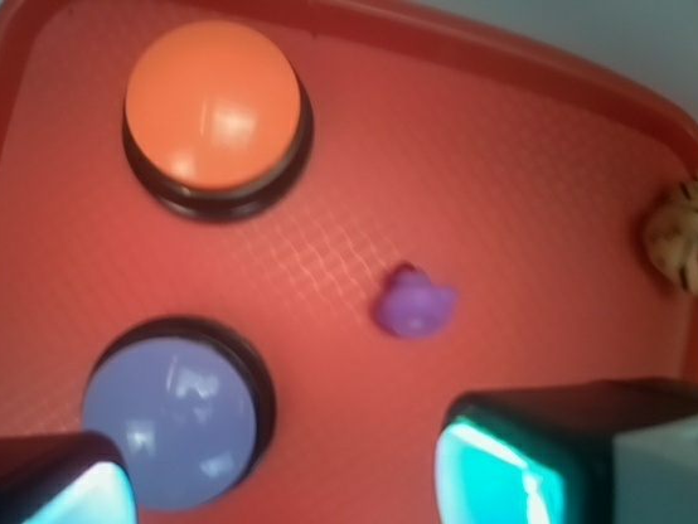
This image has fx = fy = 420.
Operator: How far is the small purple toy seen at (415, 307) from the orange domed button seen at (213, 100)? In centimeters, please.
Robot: about 11.8 centimetres
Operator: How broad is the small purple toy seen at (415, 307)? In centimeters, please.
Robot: about 2.9 centimetres
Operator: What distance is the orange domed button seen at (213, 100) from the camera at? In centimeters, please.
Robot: about 16.2 centimetres
